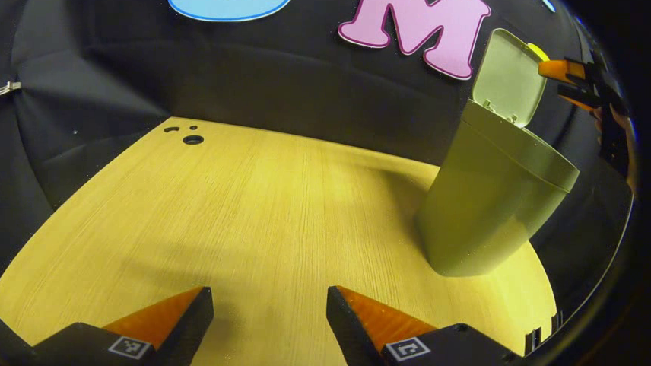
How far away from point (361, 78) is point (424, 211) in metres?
0.367

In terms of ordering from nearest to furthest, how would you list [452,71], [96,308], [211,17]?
[96,308]
[211,17]
[452,71]

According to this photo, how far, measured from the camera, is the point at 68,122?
1.232 ft

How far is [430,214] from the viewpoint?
436 mm

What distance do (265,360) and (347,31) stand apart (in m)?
0.658

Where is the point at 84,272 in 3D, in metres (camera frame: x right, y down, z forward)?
(-0.309, 0.143, 0.182)

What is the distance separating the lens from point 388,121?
25.12 inches

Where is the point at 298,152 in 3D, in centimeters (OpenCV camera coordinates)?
(-7.0, -9.2, 64.3)

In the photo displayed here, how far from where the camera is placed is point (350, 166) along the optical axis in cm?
64.6

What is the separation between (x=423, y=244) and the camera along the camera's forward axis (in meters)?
0.432

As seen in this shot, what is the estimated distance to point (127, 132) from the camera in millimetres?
539

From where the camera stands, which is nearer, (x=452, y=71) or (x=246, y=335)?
(x=246, y=335)

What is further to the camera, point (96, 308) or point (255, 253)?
point (255, 253)

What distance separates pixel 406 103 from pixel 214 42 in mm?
505

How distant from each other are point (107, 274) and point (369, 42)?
2.256 feet

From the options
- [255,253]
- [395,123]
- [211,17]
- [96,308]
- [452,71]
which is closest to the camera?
[96,308]

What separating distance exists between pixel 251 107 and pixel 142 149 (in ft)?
1.022

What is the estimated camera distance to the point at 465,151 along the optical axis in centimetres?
35.2

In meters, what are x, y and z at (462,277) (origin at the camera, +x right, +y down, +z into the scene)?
(0.270, 0.191, 0.373)

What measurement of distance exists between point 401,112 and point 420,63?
6.46 inches

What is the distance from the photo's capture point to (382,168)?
2.247 ft

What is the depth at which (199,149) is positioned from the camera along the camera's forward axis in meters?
0.535
